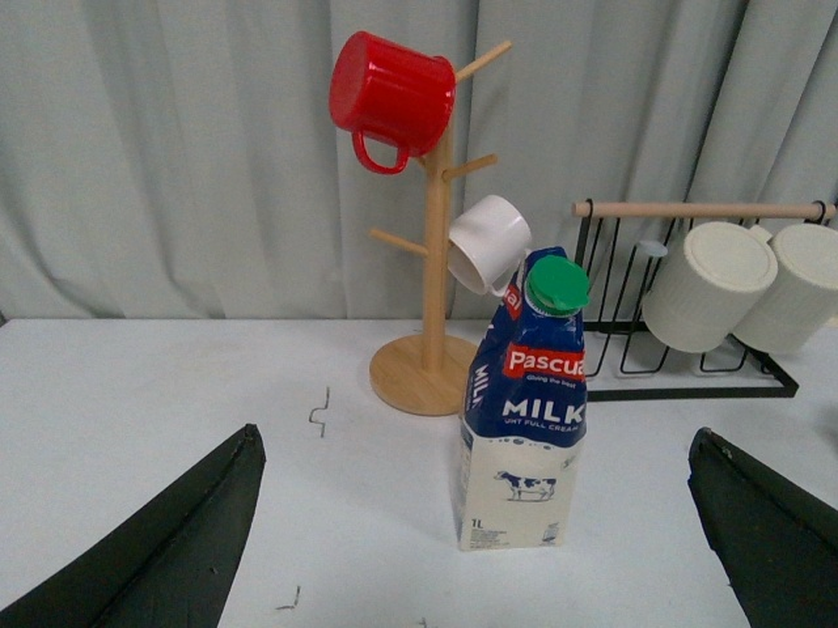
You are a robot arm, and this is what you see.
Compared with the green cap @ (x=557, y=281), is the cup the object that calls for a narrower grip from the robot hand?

No.

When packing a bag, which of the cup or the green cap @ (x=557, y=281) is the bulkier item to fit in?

The cup.

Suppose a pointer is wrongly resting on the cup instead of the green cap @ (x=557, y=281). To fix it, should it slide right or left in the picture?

Right.

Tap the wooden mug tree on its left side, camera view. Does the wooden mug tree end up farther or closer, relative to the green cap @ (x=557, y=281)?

Closer.

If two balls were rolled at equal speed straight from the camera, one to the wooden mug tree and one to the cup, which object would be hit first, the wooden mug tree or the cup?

The cup.

